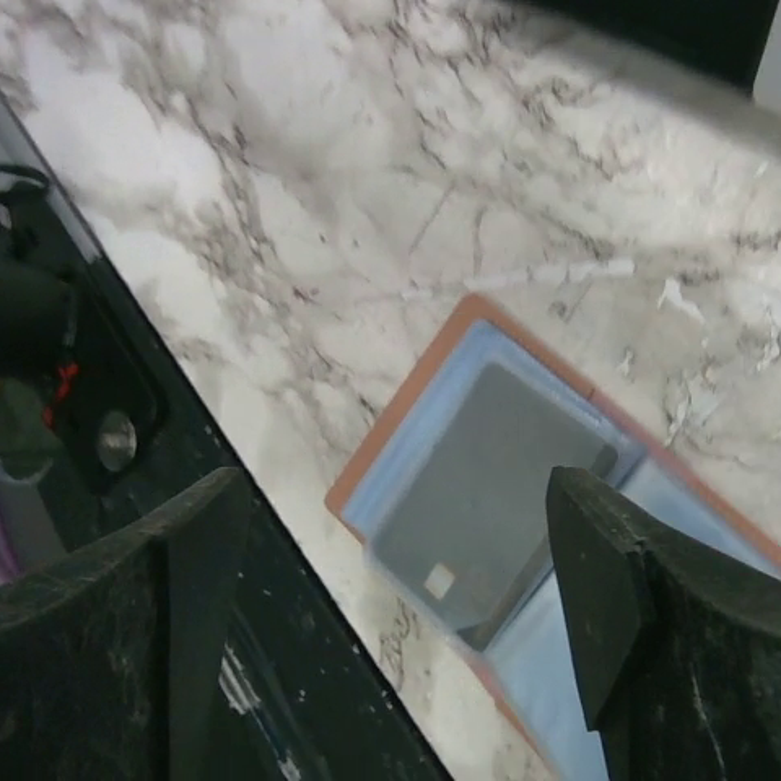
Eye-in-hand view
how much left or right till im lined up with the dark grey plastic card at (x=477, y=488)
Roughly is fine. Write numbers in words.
Right by twenty-three millimetres
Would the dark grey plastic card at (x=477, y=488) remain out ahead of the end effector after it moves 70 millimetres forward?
Nope
